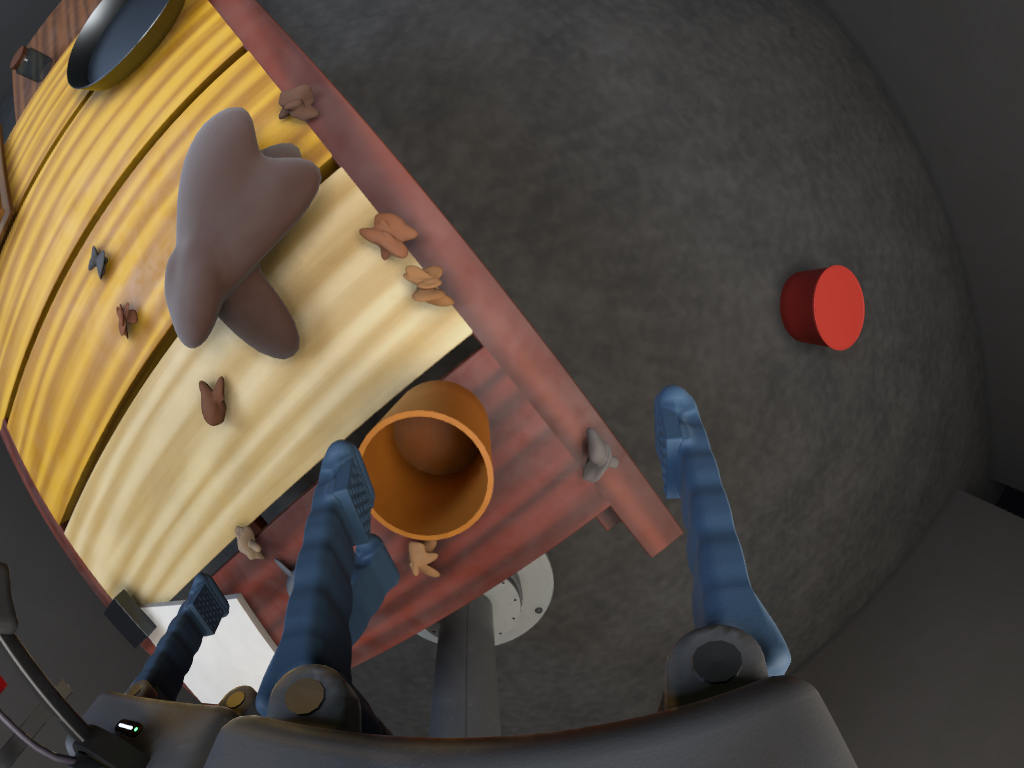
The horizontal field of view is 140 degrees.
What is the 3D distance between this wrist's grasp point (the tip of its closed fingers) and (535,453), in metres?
0.248

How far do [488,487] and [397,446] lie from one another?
15.0 cm

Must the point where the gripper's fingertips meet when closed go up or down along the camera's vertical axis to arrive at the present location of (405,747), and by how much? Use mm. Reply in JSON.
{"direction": "down", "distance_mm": 25}

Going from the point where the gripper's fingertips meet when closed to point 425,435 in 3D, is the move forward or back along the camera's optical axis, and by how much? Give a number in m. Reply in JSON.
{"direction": "forward", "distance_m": 0.223}

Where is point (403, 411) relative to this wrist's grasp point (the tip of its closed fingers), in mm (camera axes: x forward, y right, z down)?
(98, -71, -8)

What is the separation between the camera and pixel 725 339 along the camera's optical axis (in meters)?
1.163

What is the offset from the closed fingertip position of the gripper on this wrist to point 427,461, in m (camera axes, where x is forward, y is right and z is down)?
(0.227, -0.081, 0.050)

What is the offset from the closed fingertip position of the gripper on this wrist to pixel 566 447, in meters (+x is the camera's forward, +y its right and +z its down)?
(0.244, 0.057, 0.038)

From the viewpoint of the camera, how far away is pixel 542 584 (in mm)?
1199

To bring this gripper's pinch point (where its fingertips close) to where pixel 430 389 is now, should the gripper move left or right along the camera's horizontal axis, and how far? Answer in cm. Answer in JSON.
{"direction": "left", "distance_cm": 6.7}

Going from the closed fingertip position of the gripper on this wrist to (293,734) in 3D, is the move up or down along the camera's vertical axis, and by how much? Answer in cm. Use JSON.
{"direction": "down", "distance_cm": 2.8}

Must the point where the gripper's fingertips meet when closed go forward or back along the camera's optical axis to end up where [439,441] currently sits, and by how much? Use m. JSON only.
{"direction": "forward", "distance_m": 0.225}

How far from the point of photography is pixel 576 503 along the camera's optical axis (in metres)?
0.431

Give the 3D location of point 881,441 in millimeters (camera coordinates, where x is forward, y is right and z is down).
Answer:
(1298, 1598, 249)

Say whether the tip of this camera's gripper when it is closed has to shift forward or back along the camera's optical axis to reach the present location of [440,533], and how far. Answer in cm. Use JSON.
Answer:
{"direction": "forward", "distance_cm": 11.3}

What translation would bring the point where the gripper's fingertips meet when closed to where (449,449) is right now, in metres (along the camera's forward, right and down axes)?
(0.226, -0.059, 0.037)

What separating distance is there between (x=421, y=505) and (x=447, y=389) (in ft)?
0.333

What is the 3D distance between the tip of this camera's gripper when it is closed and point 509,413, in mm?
234

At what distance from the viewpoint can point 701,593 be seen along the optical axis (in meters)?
0.078

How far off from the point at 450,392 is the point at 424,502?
0.096 meters
